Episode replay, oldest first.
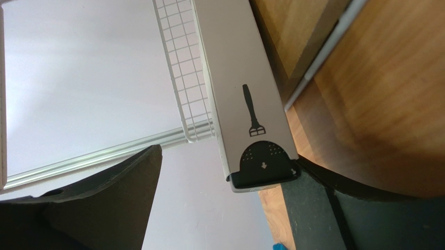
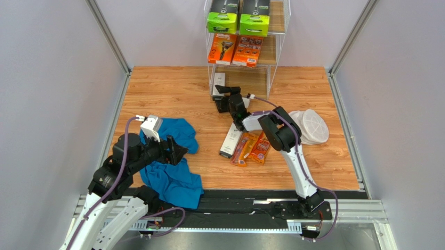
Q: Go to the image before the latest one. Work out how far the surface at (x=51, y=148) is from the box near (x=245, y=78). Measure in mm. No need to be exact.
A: 703
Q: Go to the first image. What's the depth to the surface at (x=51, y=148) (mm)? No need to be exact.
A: 621
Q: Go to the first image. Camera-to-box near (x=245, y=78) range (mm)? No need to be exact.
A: 122
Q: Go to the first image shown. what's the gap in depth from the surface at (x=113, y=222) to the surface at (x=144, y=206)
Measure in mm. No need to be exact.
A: 33
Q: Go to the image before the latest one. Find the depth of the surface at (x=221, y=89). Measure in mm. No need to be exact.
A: 121
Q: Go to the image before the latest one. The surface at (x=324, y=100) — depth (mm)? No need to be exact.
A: 115
